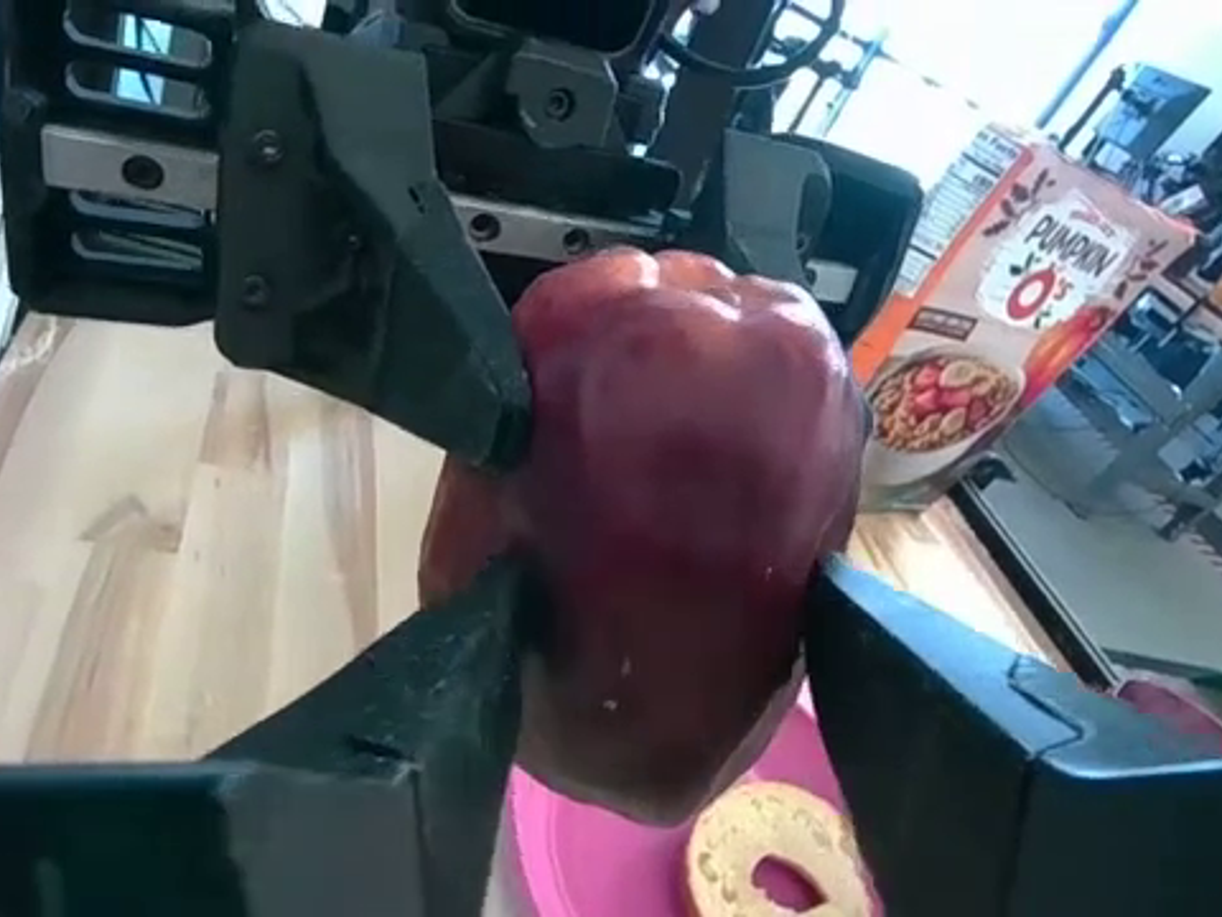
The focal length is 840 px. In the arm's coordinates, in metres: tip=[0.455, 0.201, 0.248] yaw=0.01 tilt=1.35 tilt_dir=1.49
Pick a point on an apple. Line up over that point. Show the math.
Apple: pixel (673, 520)
Spot straight below the gripper: (690, 598)
Offset right in the picture ≈ -0.009 m
Offset up in the picture ≈ -0.004 m
Picture right, in the arm's axes = (cos(yaw), sin(yaw)) = (cos(0.01), sin(0.01)) = (1.000, 0.010)
Picture up, in the arm's axes = (-sin(yaw), cos(yaw)) = (-0.010, 1.000)
Move = offset right × picture right + offset up × picture up = -0.009 × (1.000, 0.010) + (-0.004) × (-0.010, 1.000) = (-0.009, -0.004) m
New position = tip + move = (0.455, 0.201) + (-0.009, -0.004) = (0.446, 0.197) m
Length of the move = √((-0.009)² + (-0.004)²) = 0.010 m
Lined up before the move (within 0.02 m)? 0.010 < 0.02, so yes
